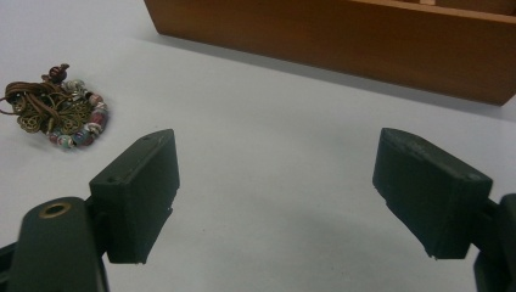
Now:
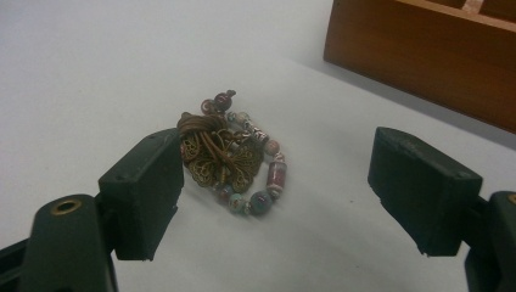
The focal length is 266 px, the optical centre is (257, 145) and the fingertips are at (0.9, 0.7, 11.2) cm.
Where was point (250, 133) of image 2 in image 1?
[79, 92]
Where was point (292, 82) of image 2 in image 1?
[129, 53]
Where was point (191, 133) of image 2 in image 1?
[18, 95]
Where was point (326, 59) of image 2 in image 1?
[160, 31]
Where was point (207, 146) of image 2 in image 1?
[32, 103]
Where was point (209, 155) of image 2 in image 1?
[36, 110]
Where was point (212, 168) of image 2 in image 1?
[41, 120]
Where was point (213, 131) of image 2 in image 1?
[43, 94]
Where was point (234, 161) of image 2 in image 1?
[63, 113]
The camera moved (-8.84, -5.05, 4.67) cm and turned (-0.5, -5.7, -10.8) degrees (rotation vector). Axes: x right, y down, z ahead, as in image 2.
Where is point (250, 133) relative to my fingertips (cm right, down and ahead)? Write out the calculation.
In image 1: (79, 92)
Lens distortion: small
With the camera's turn undone = (79, 92) rotated by (0.5, 5.7, 10.8) degrees = (127, 64)
Shift in x = 127 - 250 = -123 px
Pixels from centre = 127 - 257 = -130 px
Depth = (focal length · move right - pixels from centre · move ahead) / shift = (266 · (-8.84) - (-130) · 4.67) / (-123) = (-2351.44 - (-607.1)) / (-123) = -1744.34 / (-123) = 14.2 cm
Right of the camera = (x - centre x) · depth / focal length = (250 - 257) · 14.2 / 266 = -0.4 cm
Down from the camera = (y - centre y) · depth / focal length = (133 - 145) · 14.2 / 266 = -0.6 cm
Offset = (right, down, depth) - fingertips = (-0.4, -0.6, 14.2) - (0.9, 0.7, 11.2) = (-1.3, -1.3, 3.0) cm
Between the fingers? no
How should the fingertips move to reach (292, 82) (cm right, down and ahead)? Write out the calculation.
In image 1: (129, 53)
Lens distortion: small
With the camera's turn undone = (129, 53) rotated by (0.5, 5.7, 10.8) degrees = (178, 35)
Shift in x = 178 - 292 = -114 px
Pixels from centre = 178 - 257 = -79 px
Depth = (focal length · move right - pixels from centre · move ahead) / shift = (266 · (-8.84) - (-79) · 4.67) / (-114) = (-2351.44 - (-368.93)) / (-114) = -1982.51 / (-114) = 17.4 cm
Right of the camera = (x - centre x) · depth / focal length = (292 - 257) · 17.4 / 266 = 2.3 cm
Down from the camera = (y - centre y) · depth / focal length = (82 - 145) · 17.4 / 266 = -4.1 cm
Offset = (right, down, depth) - fingertips = (2.3, -4.1, 17.4) - (0.9, 0.7, 11.2) = (1.4, -4.8, 6.2) cm
Between the fingers? no
